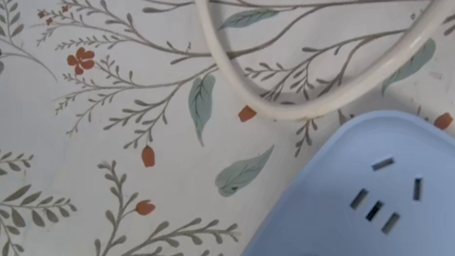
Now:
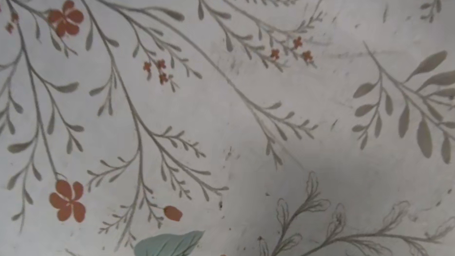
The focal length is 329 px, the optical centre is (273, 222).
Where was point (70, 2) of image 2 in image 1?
out of view
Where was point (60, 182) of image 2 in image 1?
out of view
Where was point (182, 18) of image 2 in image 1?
out of view
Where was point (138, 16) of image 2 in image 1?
out of view
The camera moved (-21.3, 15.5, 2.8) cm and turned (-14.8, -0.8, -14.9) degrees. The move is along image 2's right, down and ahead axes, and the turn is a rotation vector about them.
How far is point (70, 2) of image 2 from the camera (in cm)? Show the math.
Same point in image 1: out of view, so can't triangulate
Depth: about 14.8 cm
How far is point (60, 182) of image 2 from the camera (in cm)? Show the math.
Same point in image 1: out of view, so can't triangulate
Depth: about 15.0 cm
